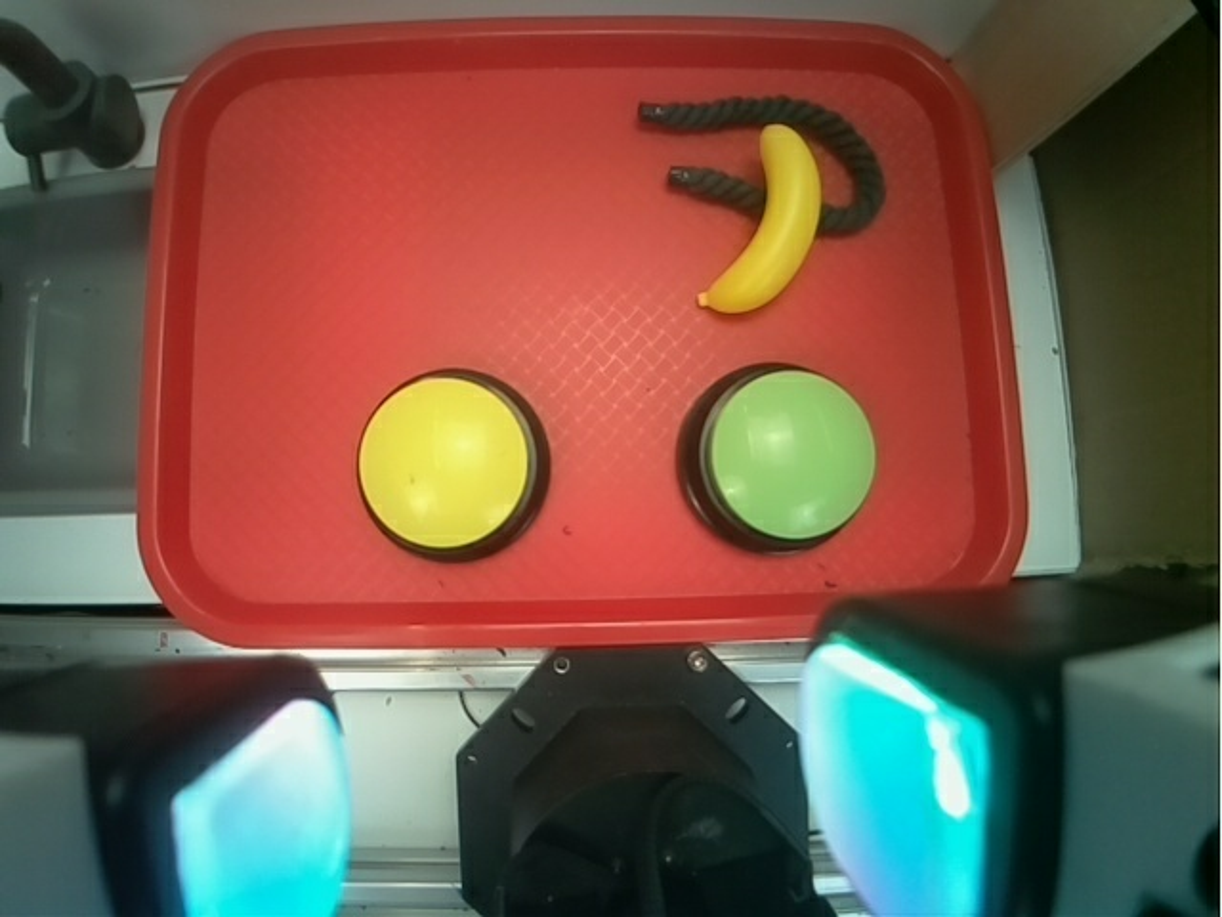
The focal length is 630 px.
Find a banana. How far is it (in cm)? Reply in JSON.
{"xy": [776, 222], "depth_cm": 27.9}
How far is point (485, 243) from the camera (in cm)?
30.8
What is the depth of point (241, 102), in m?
0.317
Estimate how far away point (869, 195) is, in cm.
30.2
